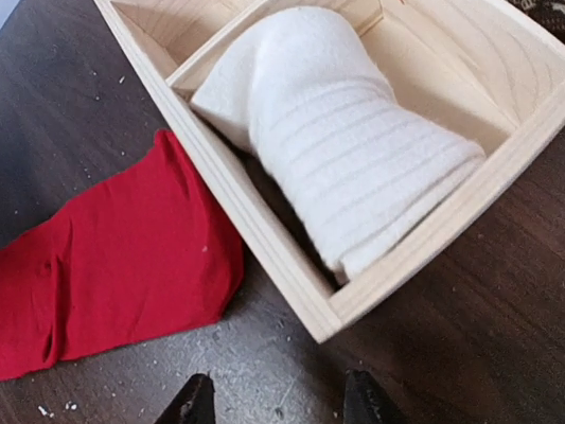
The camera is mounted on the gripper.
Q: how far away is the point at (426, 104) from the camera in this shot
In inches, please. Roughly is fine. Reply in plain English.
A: The camera sees the point at (426, 104) at a depth of 5 in.
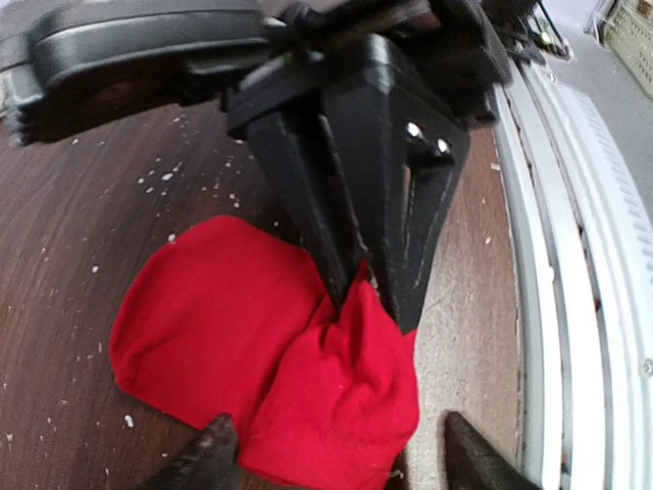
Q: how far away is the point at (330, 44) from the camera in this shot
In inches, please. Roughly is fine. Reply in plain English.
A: The camera sees the point at (330, 44) at a depth of 4 in.
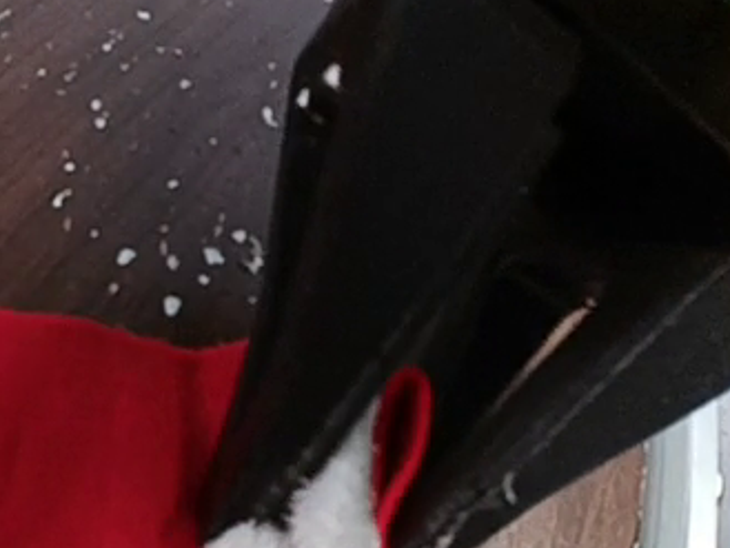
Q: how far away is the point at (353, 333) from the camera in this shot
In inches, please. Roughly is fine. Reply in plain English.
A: The camera sees the point at (353, 333) at a depth of 3 in.
